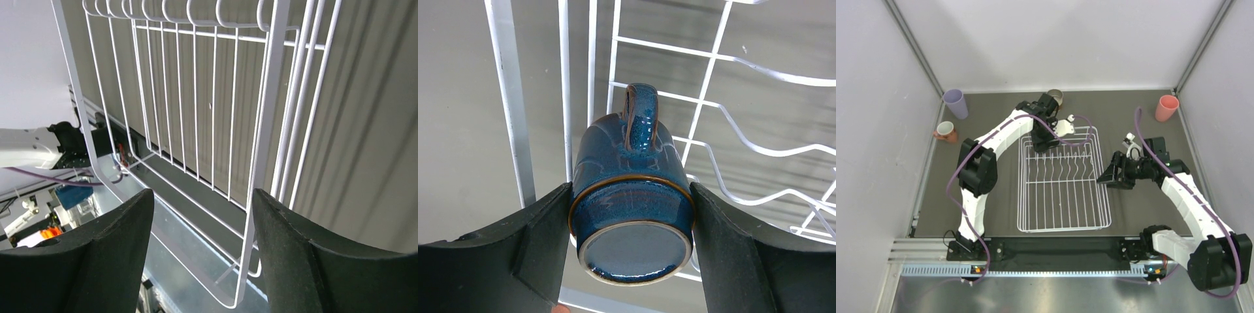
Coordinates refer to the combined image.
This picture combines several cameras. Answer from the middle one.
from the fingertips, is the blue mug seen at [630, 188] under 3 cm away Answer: No
